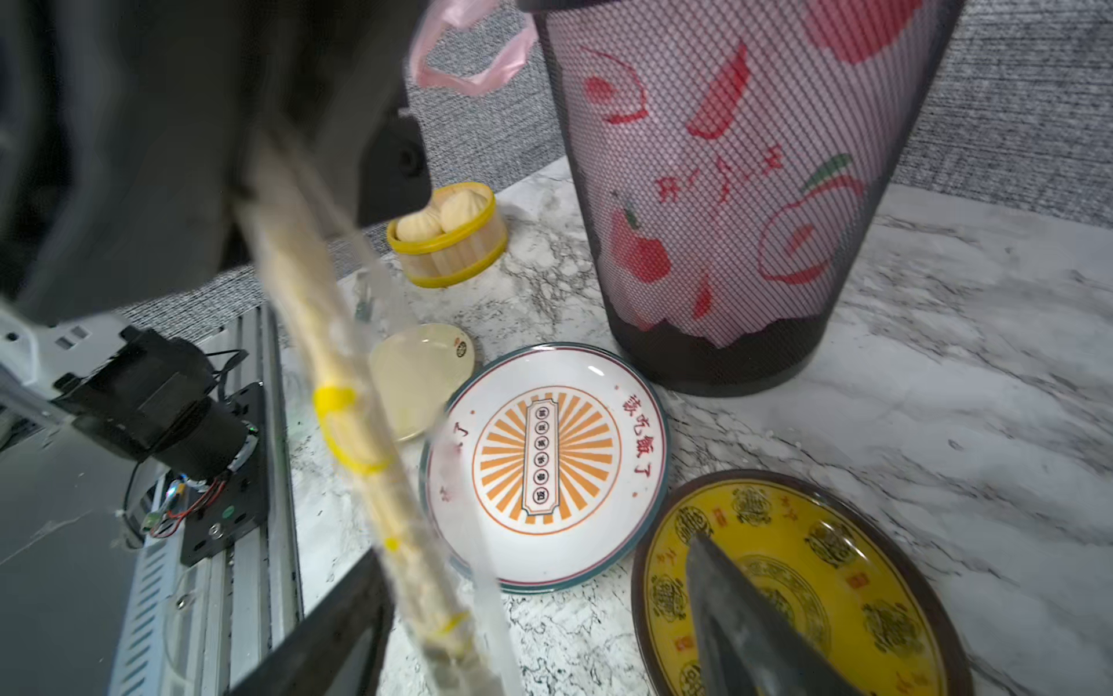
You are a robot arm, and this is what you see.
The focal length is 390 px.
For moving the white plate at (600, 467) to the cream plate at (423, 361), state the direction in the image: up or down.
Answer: up
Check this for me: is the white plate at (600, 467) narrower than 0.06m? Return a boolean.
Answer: false
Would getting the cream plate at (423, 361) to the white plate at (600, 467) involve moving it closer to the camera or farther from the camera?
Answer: closer
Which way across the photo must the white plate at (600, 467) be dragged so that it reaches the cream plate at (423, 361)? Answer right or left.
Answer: left
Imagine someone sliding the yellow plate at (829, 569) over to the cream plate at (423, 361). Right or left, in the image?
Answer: left
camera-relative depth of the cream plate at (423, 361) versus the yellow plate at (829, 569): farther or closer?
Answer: farther
